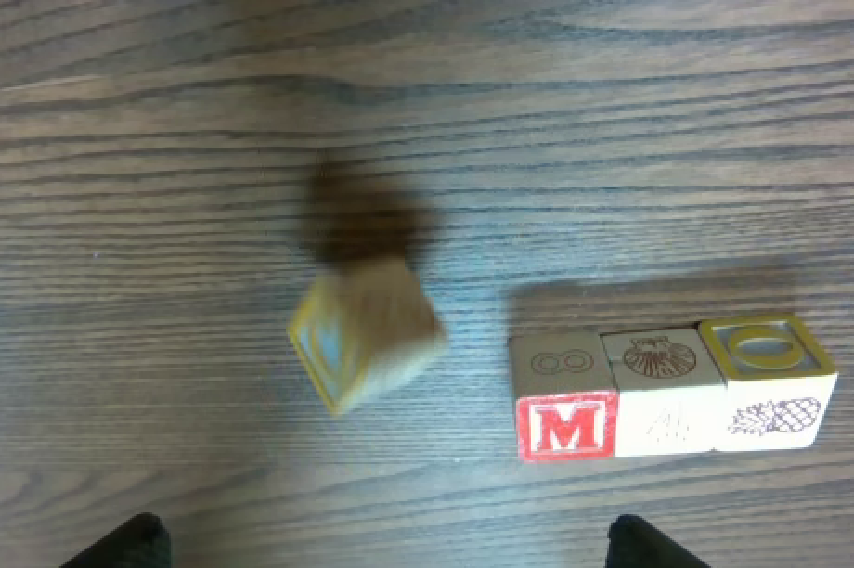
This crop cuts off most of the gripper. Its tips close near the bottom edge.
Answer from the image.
Q: Robot, how far forward along the tool axis is the brown-print block near (663, 388) from your fingertips (mm)? Number only.
A: 83
Q: Relative to my gripper, is the brown-print block near (663, 388) on the left or the right?
A: right
